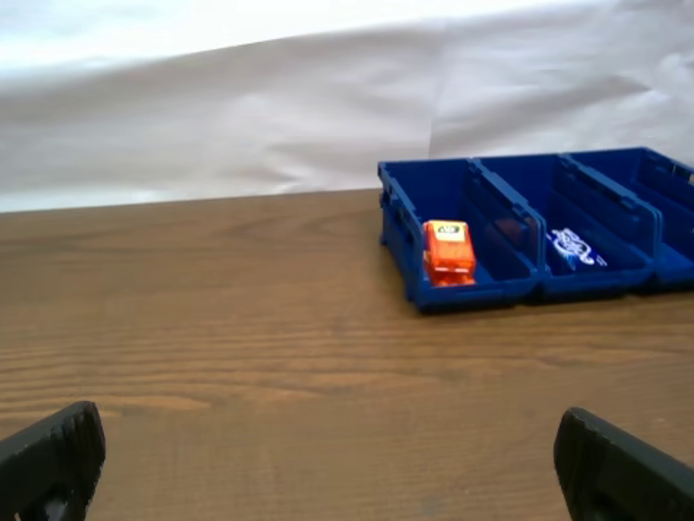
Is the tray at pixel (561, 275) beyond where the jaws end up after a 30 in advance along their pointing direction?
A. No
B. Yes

A. No

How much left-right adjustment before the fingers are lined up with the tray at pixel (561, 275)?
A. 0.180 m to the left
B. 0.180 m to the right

B. 0.180 m to the right

